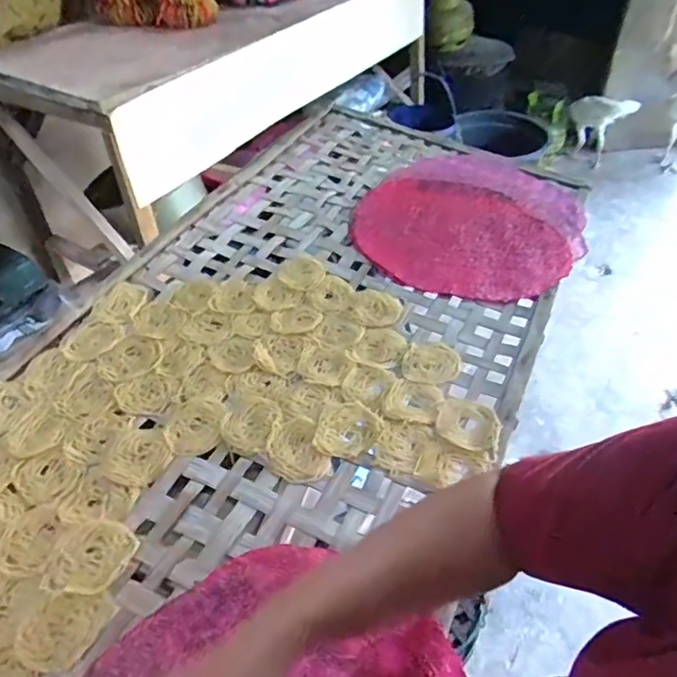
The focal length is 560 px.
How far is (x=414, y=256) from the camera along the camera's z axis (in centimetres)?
89.7

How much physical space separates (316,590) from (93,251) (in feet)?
6.283

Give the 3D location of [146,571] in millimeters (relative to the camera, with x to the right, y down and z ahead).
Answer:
(-186, 226, 545)

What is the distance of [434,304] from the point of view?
2.716ft

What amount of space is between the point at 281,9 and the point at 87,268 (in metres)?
1.132

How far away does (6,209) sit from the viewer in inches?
75.44

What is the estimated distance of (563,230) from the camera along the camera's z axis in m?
0.966

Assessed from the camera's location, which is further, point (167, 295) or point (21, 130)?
point (21, 130)

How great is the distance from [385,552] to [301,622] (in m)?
0.086

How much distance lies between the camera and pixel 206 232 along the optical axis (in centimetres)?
95.3

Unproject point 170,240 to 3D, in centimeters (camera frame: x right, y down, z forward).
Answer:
(-27.9, -16.3, 93.7)

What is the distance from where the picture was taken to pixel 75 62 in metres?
1.668

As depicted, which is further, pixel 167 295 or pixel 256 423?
pixel 167 295

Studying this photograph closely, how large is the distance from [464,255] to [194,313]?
1.429 ft

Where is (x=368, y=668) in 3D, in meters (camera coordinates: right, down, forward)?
(0.025, 0.275, 0.469)

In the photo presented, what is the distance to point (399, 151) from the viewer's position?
3.719 feet

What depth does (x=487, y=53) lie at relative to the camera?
251.4 centimetres

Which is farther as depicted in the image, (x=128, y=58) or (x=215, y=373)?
(x=128, y=58)

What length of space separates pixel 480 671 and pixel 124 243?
154.6 cm

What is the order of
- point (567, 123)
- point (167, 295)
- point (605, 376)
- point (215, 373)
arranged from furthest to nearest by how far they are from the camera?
1. point (567, 123)
2. point (605, 376)
3. point (167, 295)
4. point (215, 373)

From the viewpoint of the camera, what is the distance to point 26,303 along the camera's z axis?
5.021 ft

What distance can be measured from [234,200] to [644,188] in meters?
2.168

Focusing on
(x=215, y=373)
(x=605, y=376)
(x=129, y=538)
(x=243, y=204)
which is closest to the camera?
(x=129, y=538)
